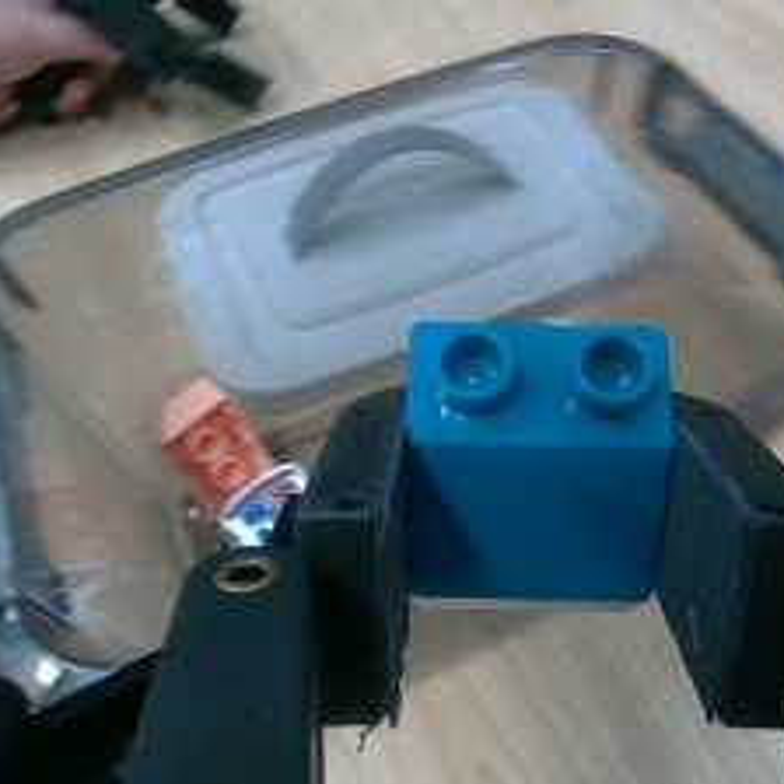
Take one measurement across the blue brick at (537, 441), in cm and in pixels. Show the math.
Physical size ≈ 3.9 cm
Edge pixels: (535, 599), (540, 326)
Size in the image = √((540 - 535)² + (599 - 326)²) = 273 px
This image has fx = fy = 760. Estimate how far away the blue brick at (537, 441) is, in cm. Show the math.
Depth = focal length × physical size / size in the image = 760 × 3.9 / 273 = 10.9 cm
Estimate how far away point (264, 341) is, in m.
0.353
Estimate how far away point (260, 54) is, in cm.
50.1
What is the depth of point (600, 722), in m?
0.259
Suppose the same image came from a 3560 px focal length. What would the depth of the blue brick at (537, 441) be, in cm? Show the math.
Depth = focal length × physical size / size in the image = 3560 × 3.9 / 273 = 50.9 cm
